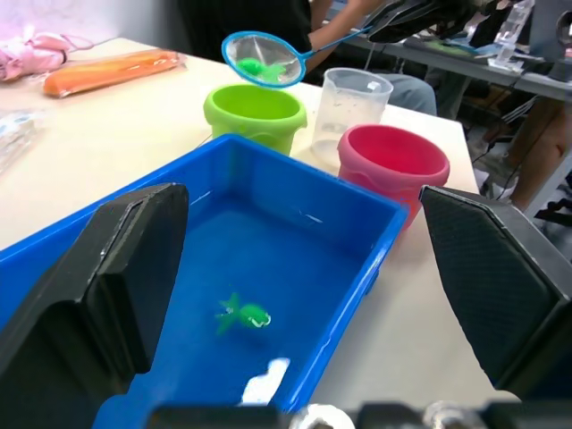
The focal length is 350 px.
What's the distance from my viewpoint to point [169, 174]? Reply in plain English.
It's roughly 29 cm from the lens.
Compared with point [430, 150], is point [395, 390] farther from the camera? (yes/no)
no
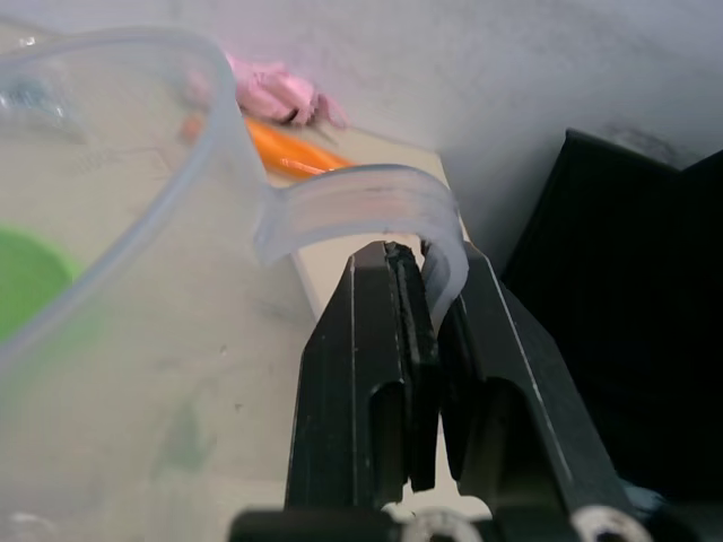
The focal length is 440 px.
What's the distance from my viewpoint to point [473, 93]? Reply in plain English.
It's roughly 67 cm from the lens.
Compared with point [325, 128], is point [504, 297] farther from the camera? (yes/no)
no
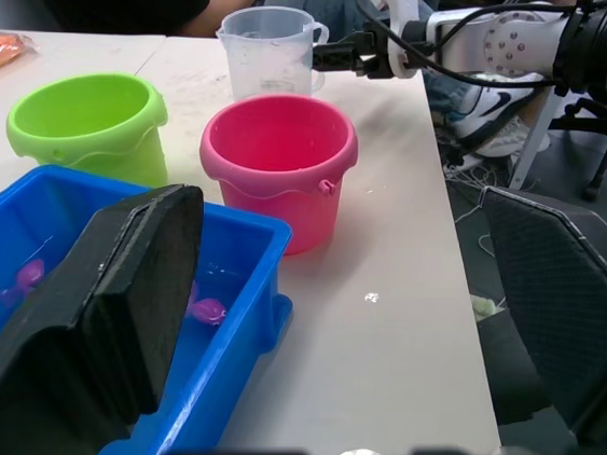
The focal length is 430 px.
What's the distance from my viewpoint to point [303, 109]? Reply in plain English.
It's roughly 34 cm from the lens.
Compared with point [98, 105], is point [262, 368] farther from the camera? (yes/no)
no
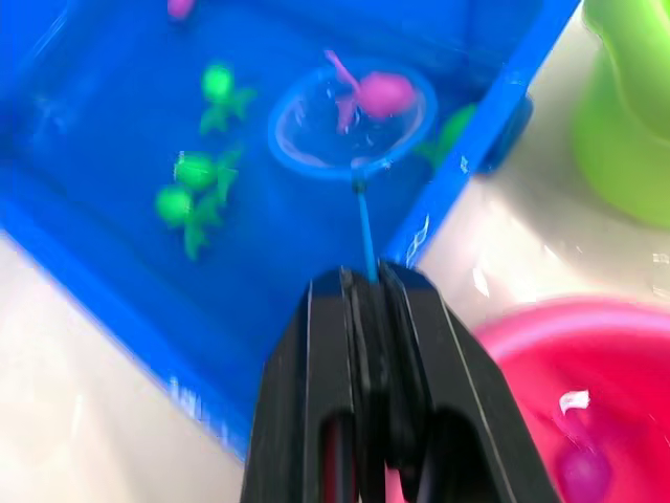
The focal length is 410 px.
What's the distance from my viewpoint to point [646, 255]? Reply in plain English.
It's roughly 19 cm from the lens.
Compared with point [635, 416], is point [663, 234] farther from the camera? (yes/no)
yes
